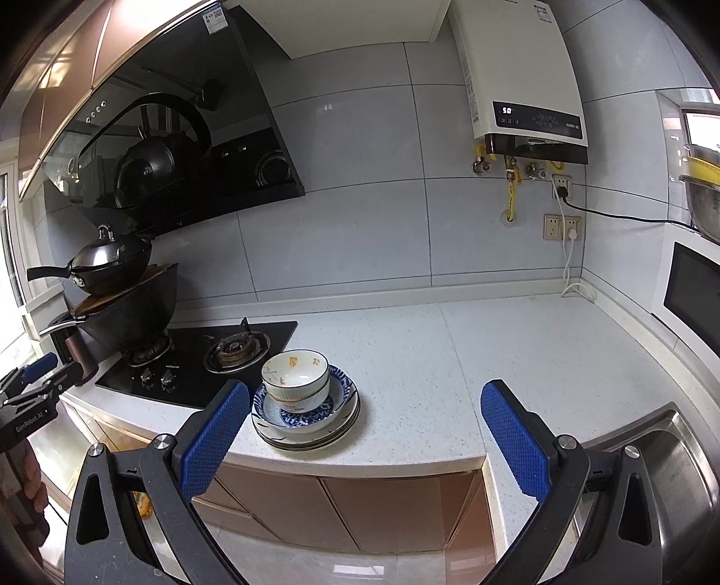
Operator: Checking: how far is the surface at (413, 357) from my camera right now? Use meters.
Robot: 0.60
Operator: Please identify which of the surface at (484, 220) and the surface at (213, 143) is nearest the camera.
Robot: surface at (213, 143)
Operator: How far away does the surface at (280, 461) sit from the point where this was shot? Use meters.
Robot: 0.39
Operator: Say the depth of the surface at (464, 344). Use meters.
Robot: 0.61
